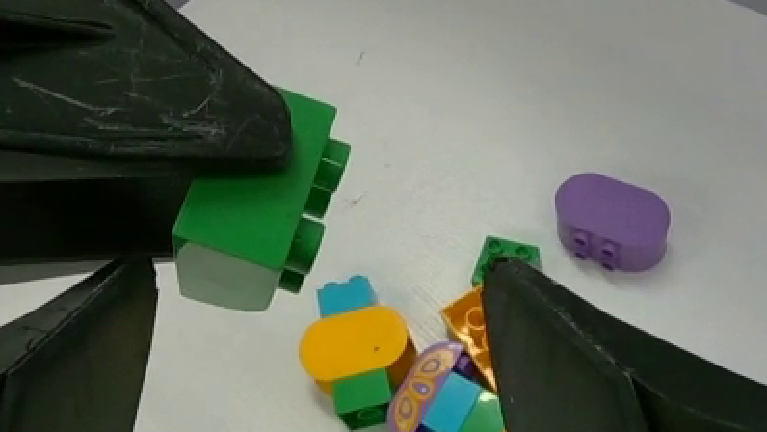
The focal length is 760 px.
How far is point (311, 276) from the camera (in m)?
0.493
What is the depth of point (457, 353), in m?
0.404
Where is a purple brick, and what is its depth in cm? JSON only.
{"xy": [611, 222], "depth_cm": 42.1}
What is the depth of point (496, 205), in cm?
48.4
